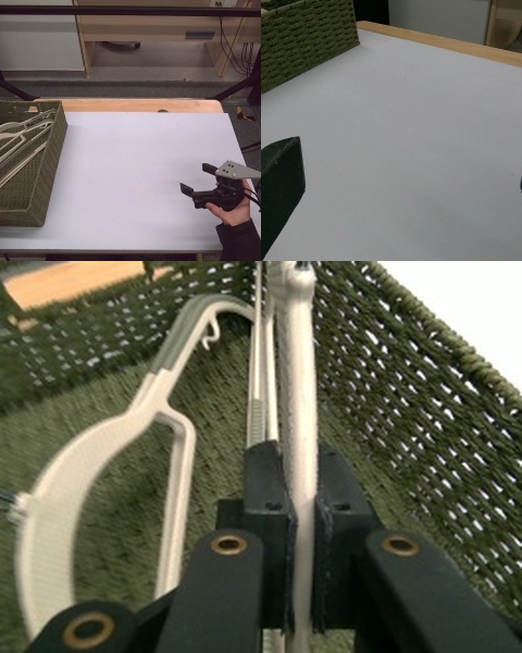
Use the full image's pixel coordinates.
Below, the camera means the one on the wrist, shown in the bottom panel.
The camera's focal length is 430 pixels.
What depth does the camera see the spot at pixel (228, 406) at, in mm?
308 mm.
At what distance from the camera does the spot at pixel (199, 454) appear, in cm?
28.6 cm.
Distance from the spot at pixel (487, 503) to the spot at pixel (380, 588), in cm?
18.7 cm.
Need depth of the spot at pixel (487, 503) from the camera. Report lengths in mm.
226 mm.
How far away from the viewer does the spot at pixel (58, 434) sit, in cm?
28.3 cm.
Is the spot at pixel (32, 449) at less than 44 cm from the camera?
Yep.
